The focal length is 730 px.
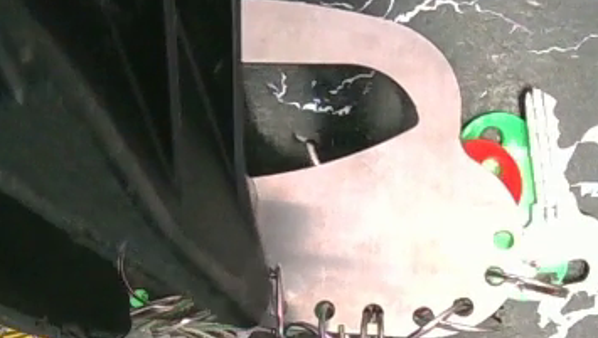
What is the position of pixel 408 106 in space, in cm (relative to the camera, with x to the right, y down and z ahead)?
(2.7, -1.5, 18.6)

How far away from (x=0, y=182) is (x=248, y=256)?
5.2 centimetres

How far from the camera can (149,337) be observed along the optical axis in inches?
7.93

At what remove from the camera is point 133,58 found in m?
0.101

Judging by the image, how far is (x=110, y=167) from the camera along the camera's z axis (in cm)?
8.7

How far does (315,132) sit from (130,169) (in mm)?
102

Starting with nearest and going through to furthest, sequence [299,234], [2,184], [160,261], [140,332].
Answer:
[2,184] < [160,261] < [299,234] < [140,332]

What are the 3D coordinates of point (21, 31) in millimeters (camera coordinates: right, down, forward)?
(-25, -12, 68)

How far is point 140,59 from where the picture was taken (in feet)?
0.332

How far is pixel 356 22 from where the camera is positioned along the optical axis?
183mm

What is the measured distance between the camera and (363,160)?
0.179 m

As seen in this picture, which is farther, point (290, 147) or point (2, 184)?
point (290, 147)

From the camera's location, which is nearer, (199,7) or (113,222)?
(113,222)

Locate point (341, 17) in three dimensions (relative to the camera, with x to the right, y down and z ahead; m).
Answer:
(0.010, -0.036, 0.183)

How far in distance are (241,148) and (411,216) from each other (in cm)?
6.1

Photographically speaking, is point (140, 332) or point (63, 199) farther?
point (140, 332)

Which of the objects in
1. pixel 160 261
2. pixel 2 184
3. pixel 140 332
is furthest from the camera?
pixel 140 332

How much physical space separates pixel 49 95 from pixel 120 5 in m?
0.029

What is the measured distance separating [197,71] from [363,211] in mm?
67

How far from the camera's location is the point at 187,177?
0.363 ft

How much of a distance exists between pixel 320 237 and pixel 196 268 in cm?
7.0

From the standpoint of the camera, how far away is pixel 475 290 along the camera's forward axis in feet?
0.580

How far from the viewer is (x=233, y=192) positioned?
0.127 metres
